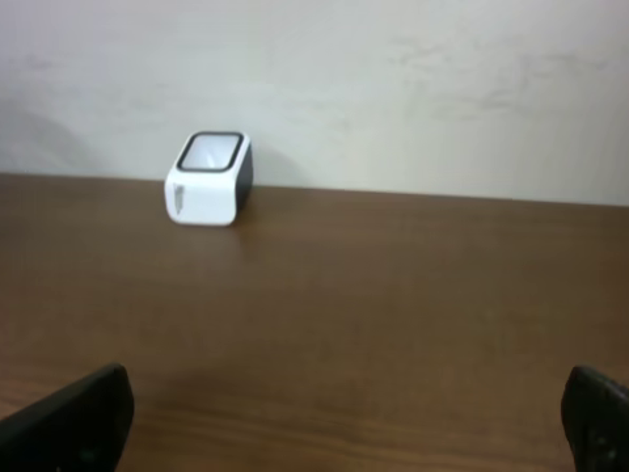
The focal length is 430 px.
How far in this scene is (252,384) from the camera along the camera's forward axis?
1.044 feet

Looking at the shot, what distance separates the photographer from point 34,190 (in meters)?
0.664

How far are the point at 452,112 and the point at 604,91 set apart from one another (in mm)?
184

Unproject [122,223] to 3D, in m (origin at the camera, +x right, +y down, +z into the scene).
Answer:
(-0.244, -0.016, 0.558)

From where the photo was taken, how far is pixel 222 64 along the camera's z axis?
22.92 inches

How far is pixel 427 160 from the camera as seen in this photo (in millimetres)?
588

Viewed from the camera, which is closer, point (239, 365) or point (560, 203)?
point (239, 365)

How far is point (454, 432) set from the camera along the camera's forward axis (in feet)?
0.900

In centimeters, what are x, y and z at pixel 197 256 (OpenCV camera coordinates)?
(-12.9, 2.3, 48.1)

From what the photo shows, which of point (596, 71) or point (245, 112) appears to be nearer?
point (596, 71)

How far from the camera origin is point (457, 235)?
1.654ft

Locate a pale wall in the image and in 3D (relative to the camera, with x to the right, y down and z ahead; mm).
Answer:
(450,92), at (176, -186, 539)

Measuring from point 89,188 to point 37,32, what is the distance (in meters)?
0.223

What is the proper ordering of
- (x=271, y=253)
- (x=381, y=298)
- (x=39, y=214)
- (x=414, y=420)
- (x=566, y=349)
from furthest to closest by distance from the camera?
(x=39, y=214) → (x=271, y=253) → (x=381, y=298) → (x=566, y=349) → (x=414, y=420)

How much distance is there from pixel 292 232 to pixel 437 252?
0.568 feet

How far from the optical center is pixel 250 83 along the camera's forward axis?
58.7 cm

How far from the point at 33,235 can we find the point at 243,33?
363 millimetres

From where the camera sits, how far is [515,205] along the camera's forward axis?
0.573 metres
